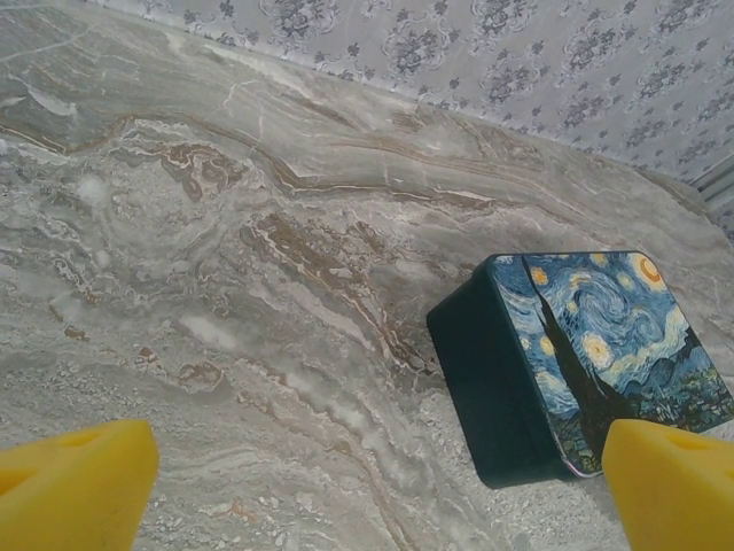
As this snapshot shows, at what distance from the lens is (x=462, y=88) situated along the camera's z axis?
48.1cm

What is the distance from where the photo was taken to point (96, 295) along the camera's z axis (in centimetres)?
23.6

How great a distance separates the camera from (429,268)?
34.8 cm

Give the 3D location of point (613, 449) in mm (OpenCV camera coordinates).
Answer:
(49, 35, 90)

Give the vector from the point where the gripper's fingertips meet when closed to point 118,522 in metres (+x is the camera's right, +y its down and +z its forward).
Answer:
(-0.048, 0.010, -0.011)

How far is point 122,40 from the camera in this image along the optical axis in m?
0.330

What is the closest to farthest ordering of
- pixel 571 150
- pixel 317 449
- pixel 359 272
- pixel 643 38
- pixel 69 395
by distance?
1. pixel 69 395
2. pixel 317 449
3. pixel 359 272
4. pixel 643 38
5. pixel 571 150

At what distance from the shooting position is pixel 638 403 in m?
0.260

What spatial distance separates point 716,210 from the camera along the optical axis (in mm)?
692

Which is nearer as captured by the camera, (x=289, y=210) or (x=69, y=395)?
(x=69, y=395)

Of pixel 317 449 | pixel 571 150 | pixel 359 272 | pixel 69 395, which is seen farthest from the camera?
pixel 571 150

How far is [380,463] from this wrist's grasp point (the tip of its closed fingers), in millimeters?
178

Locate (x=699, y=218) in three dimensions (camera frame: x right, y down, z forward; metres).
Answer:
(0.444, -0.078, 0.605)

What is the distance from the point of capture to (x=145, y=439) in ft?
0.297

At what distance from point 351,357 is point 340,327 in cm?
2.1

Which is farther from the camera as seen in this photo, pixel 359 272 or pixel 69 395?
pixel 359 272

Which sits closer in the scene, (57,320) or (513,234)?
(57,320)

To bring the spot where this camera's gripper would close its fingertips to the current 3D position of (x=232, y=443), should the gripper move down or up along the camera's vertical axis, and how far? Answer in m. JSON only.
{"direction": "down", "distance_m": 0.051}

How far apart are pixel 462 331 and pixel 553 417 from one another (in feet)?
0.248

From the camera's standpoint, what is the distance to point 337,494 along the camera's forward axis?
0.238m

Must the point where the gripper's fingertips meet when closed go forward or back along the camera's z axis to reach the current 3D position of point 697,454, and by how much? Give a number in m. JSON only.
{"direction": "back", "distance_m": 0.020}

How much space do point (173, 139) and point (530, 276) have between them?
25.3cm

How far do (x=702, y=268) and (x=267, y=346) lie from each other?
21.29 inches

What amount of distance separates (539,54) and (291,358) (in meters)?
0.399

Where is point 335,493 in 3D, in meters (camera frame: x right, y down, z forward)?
(-0.020, 0.115, 0.239)

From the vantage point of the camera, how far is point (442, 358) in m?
0.306
